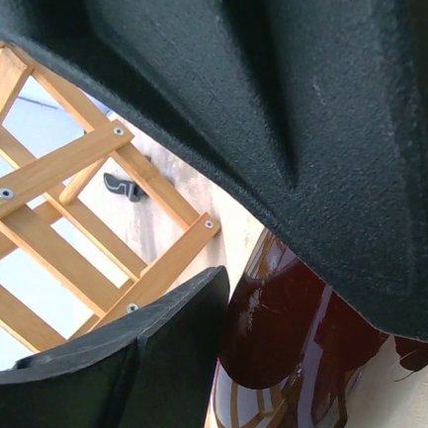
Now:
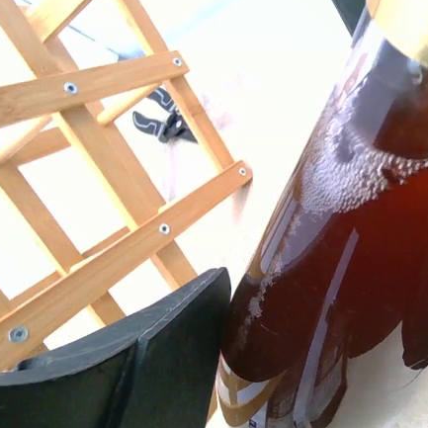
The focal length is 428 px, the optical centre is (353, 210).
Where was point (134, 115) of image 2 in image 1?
[106, 177]
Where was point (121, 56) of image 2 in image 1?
hidden
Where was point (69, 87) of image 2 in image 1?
[4, 193]
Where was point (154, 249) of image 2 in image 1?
hidden
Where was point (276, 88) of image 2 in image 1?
hidden
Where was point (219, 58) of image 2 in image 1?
hidden
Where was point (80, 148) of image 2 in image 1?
[28, 249]
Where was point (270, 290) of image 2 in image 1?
on the gripper
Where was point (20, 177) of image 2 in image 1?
out of view
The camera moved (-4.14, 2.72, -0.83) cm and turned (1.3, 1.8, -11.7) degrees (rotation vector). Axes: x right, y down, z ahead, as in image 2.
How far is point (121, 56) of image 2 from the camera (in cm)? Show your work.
Same point in image 1: hidden, so can't triangulate
Depth by eye ≈ 68.7 cm
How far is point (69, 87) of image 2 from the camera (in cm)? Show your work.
Same point in image 1: (4, 193)
Lens distortion: too large to triangulate
Depth by eye ≈ 26.5 cm
